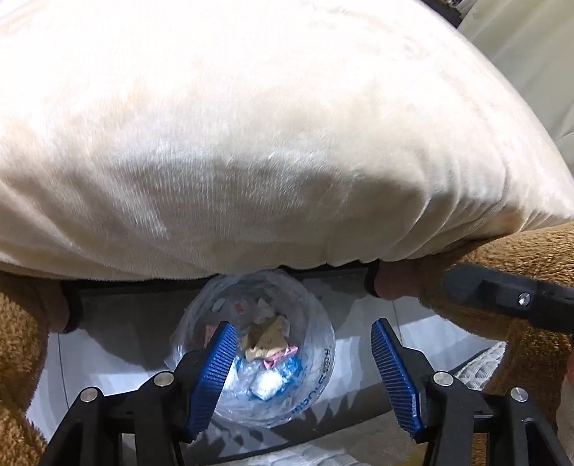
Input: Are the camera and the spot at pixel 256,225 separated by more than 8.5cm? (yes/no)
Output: yes
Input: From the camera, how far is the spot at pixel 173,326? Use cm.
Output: 47.8cm
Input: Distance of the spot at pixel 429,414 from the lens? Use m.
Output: 0.060m
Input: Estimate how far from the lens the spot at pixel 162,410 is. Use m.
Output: 0.061m
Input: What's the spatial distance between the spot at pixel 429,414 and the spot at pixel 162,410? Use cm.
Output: 7.9cm
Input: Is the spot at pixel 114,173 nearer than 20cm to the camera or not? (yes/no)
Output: yes
